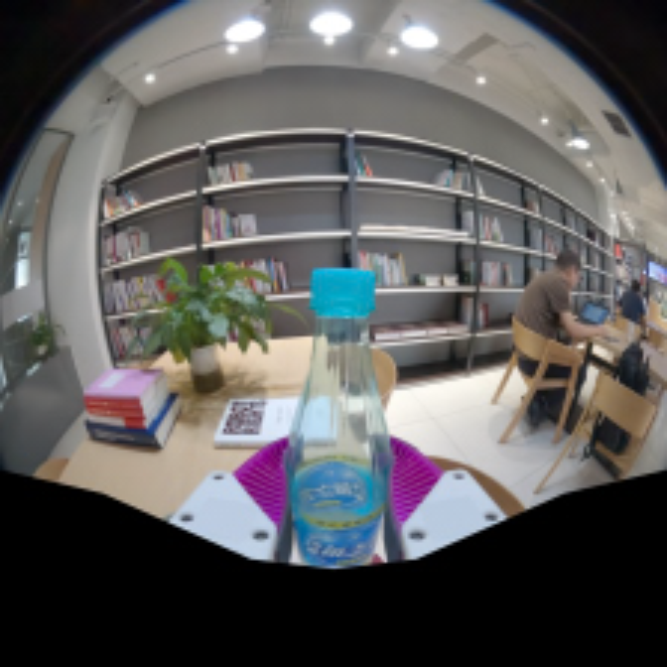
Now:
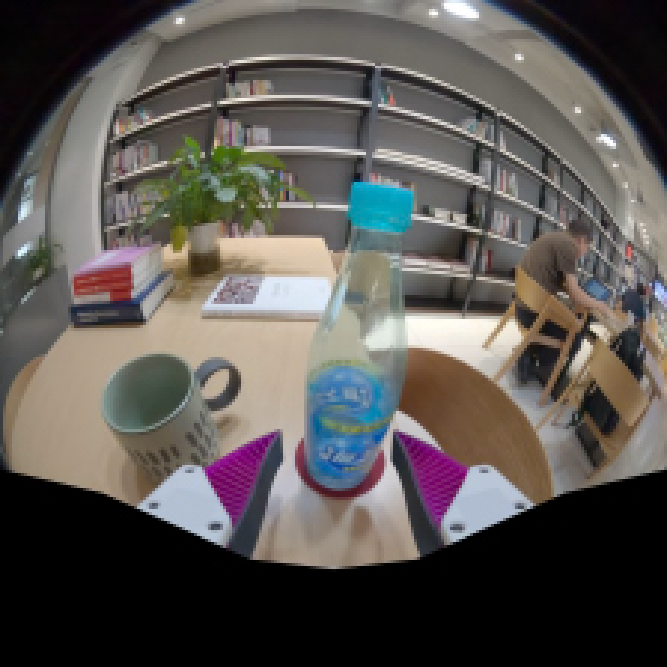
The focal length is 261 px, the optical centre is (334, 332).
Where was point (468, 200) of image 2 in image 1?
[457, 259]
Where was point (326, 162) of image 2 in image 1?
[313, 246]
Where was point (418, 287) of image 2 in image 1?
[420, 356]
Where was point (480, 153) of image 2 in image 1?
[461, 205]
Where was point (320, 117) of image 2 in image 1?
[302, 199]
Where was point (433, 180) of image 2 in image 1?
[419, 246]
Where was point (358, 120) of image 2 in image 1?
[339, 196]
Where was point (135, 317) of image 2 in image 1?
[151, 443]
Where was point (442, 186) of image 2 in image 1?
[428, 250]
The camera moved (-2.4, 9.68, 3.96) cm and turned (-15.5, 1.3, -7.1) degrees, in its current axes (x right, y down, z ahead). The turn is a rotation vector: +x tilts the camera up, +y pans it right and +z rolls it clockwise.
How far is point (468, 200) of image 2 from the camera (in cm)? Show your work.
Same point in image 1: (457, 259)
Lens distortion: too large to triangulate
Estimated depth ~ 190.9 cm
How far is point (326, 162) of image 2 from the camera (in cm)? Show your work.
Same point in image 1: (313, 246)
Lens distortion: too large to triangulate
Estimated depth ~ 167.4 cm
